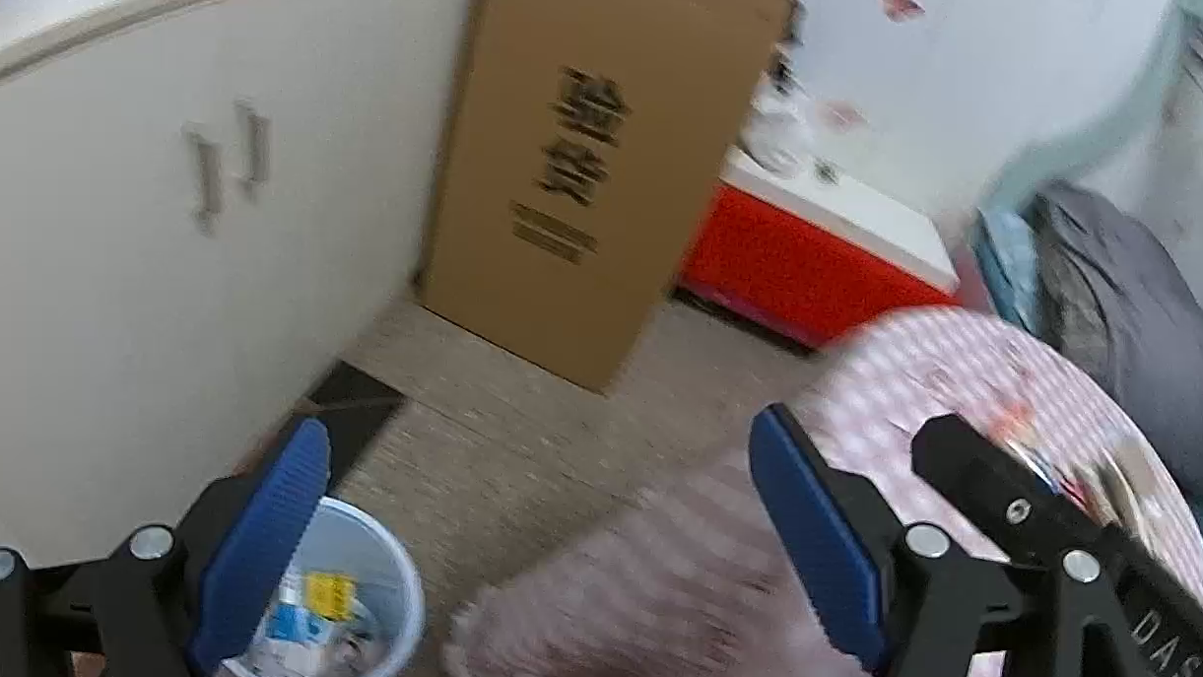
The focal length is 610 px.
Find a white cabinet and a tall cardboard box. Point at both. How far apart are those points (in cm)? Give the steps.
White cabinet: at (68, 226), depth ≈ 37.7 cm
Tall cardboard box: at (599, 149), depth ≈ 93.8 cm
Offset across the image ≈ 49.1 cm
Depth offset = 93.8 − 37.7 = 56.1 cm
Total distance = √(offset across the image² + depth offset²) = √(49.1² + 56.1²) = 74.6 cm
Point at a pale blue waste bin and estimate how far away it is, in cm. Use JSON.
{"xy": [334, 602], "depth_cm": 67.2}
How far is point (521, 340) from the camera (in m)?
1.21
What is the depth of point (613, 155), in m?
0.93
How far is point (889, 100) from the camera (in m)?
1.34
